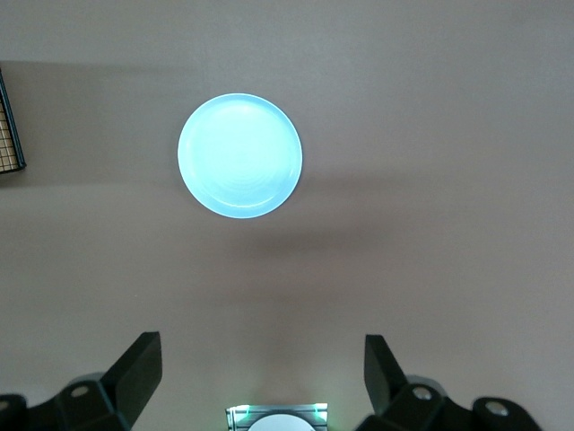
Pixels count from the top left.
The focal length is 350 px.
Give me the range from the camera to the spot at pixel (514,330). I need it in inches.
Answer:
24.2 inches
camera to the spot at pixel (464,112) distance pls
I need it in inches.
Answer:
20.3 inches
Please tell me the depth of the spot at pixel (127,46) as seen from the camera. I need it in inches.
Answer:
19.4 inches
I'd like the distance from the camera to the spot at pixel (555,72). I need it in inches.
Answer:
19.6 inches
